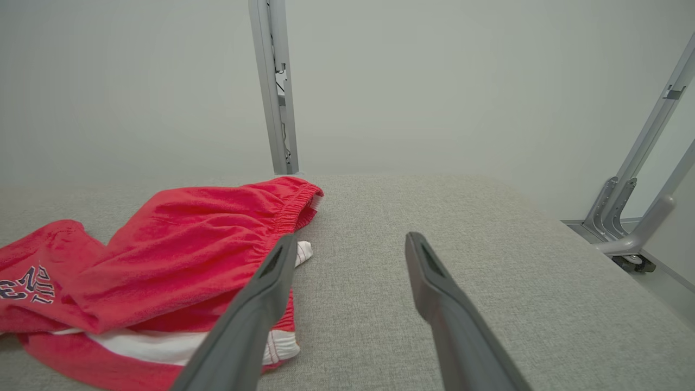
**Does the spot at (373, 211) appear closer to the camera than the spot at (549, 201) in this picture? Yes or no?**
yes

**The spot at (630, 188) — depth?**
about 29.3 inches

**which of the spot at (213, 113) and the spot at (393, 203) does the camera see from farther away**
the spot at (213, 113)

**what's the gap in depth from the spot at (132, 233) to the spot at (279, 186)**
about 3.4 inches

